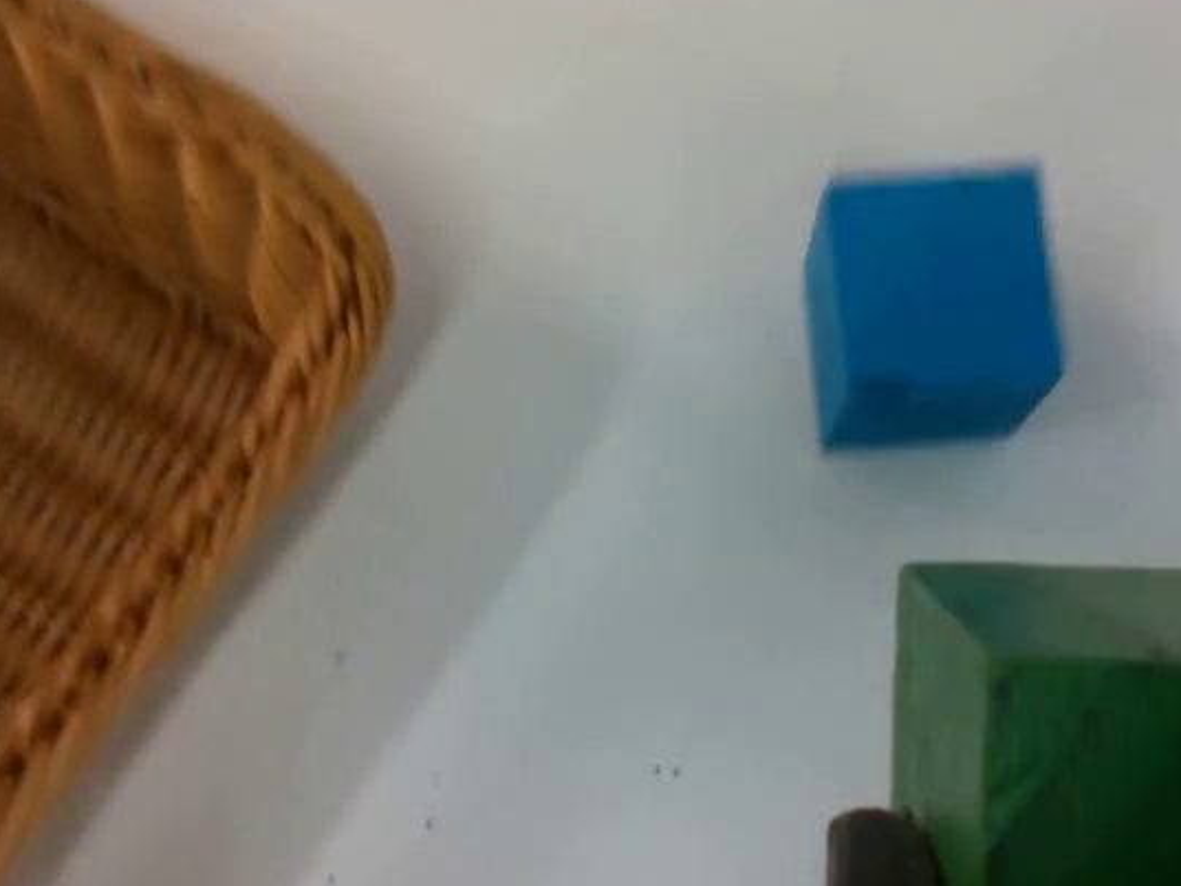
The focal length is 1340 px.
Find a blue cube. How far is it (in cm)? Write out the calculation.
Position in the image: (935, 305)
Edge pixels: (920, 173), (944, 438)
Size in pixels = √((944 − 920)² + (438 − 173)²) = 266 px
Physical size ≈ 6.5 cm
Depth = focal length × physical size ÷ size in pixels = 1340 × 6.5 ÷ 266 = 32.7 cm
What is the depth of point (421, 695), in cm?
32.8
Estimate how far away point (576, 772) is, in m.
0.33
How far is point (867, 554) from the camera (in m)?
0.34
